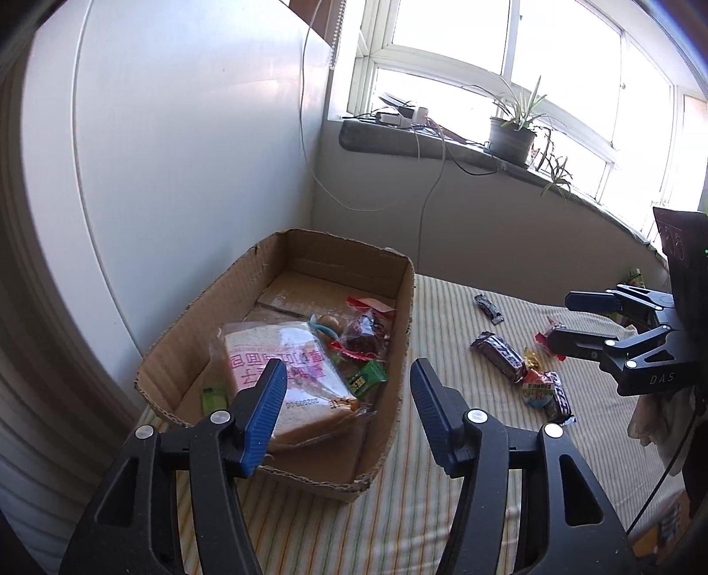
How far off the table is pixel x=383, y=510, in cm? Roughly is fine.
approximately 0 cm
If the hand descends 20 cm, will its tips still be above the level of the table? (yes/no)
no
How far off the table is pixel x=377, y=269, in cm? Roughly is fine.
approximately 4 cm
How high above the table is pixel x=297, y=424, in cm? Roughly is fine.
approximately 4 cm
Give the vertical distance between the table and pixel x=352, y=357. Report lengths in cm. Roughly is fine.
approximately 3 cm
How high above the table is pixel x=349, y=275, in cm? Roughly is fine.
approximately 2 cm
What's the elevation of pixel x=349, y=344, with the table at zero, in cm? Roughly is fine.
approximately 3 cm
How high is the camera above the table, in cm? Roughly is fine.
approximately 21 cm
